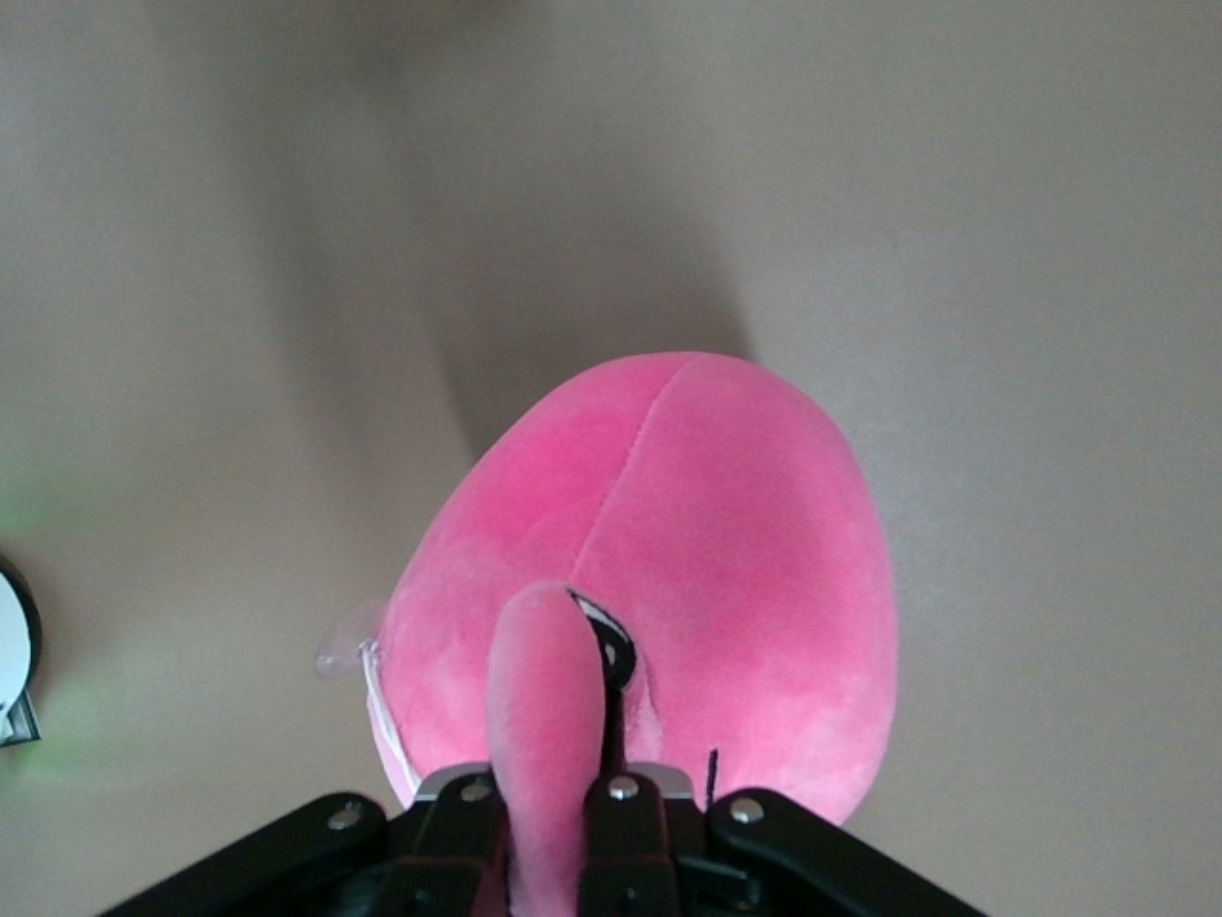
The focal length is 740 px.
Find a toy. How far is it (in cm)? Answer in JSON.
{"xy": [545, 709], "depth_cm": 13.0}
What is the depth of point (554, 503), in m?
0.19
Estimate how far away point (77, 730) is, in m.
0.56
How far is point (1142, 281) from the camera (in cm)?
38.3
